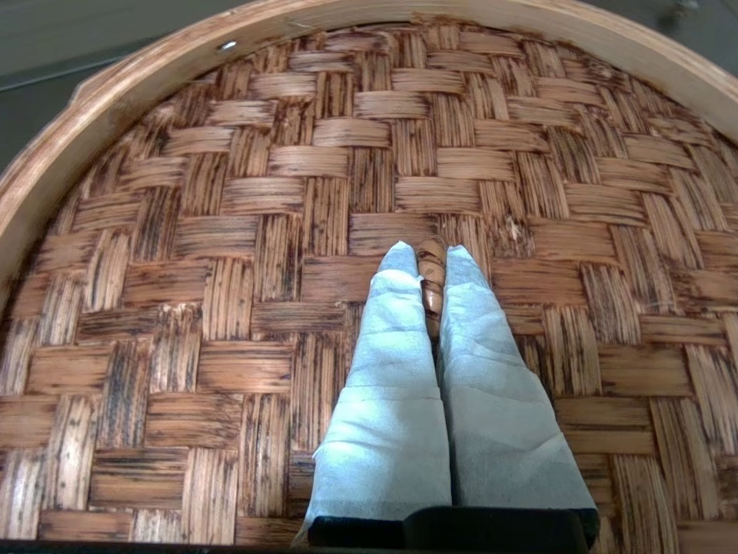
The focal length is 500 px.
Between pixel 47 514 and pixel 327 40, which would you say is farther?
pixel 327 40

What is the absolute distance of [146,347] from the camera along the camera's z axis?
14.0 centimetres

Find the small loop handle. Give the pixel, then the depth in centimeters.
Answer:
(431, 270), 13.8 centimeters

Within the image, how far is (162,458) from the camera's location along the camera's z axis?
5.02 inches

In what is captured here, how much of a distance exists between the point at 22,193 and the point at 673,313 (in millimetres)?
201

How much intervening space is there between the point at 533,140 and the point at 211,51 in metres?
0.122

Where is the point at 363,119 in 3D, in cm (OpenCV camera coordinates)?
(-0.2, -5.4, 17.1)

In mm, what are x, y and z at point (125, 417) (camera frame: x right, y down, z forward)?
(-64, 37, 133)

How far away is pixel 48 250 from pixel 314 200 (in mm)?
84

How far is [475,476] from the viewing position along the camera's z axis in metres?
0.079

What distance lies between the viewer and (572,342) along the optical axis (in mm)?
135

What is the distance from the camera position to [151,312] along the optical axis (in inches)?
5.67

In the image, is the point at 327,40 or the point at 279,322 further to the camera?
the point at 327,40

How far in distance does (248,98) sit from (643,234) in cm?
14.1

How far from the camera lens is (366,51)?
19.0cm

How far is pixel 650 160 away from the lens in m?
0.163

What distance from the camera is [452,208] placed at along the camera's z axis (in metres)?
0.149
